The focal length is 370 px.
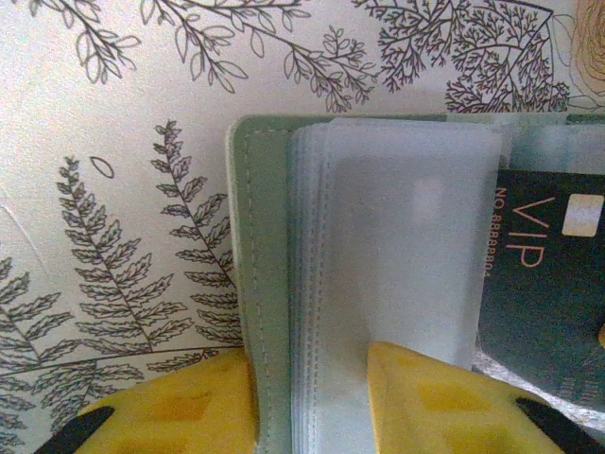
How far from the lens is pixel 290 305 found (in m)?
0.08

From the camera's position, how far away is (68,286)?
2.95 inches

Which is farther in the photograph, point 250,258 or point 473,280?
point 473,280

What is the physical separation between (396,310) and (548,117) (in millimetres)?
80

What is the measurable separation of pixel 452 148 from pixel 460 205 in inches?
0.58

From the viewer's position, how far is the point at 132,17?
0.226 feet

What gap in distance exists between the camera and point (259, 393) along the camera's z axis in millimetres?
86

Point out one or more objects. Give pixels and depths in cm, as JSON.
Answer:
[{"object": "card holder", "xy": [265, 236], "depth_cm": 7.7}, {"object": "dark card marked VIP", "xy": [544, 304], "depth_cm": 9.8}]

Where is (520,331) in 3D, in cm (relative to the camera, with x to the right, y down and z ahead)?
(6.1, 2.9, 10.3)

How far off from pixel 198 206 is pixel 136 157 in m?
0.02

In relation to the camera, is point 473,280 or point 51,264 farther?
point 473,280

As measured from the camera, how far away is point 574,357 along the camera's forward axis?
10.1 centimetres

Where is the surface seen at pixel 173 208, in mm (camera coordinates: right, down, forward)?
(-28, -4, 79)

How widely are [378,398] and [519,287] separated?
0.05m

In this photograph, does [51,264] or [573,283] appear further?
[573,283]

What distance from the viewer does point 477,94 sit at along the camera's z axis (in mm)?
102

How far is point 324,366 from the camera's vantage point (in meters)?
0.09

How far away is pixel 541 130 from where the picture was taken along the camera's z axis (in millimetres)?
96
